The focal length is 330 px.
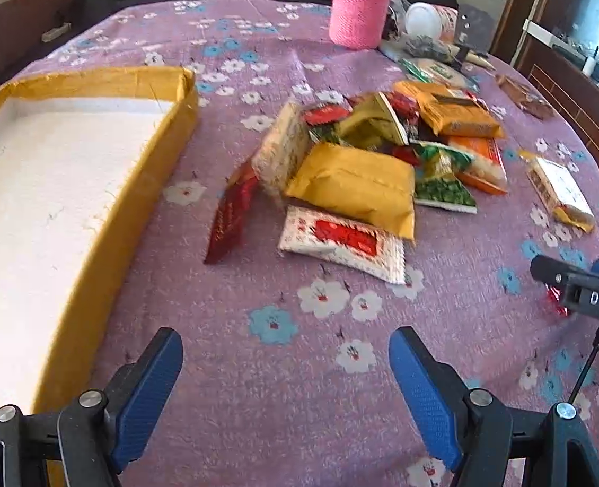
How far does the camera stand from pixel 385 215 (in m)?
0.18

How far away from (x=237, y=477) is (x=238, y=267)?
107 millimetres

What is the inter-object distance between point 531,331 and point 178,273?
0.22 metres

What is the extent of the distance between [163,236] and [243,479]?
0.14m

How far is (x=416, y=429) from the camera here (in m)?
0.13

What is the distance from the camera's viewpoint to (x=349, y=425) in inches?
5.13

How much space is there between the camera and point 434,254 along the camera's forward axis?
200 millimetres

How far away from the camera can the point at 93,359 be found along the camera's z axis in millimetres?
122

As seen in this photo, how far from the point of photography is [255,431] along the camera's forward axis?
4.86 inches

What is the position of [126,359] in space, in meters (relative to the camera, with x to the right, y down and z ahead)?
(-0.081, 0.055, 0.132)

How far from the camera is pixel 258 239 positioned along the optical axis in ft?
0.61

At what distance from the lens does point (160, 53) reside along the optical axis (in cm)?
29.8

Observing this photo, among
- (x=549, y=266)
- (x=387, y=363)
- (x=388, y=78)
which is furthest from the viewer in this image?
(x=388, y=78)

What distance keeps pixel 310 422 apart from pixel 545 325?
174 mm

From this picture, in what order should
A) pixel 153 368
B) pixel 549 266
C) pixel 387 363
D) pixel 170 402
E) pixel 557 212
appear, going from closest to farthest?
pixel 153 368
pixel 170 402
pixel 387 363
pixel 549 266
pixel 557 212

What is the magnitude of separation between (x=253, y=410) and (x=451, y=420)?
9.2cm

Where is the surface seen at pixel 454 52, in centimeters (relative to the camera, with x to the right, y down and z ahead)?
(25.1, -30.5, 41.8)

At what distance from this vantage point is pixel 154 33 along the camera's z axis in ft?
1.29

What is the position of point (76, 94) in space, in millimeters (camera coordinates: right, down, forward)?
(-208, -141, 232)

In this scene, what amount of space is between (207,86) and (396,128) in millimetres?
188

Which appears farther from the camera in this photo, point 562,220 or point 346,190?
point 562,220

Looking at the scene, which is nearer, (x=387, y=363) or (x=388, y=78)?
(x=387, y=363)

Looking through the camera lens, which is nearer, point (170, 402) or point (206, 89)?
point (170, 402)
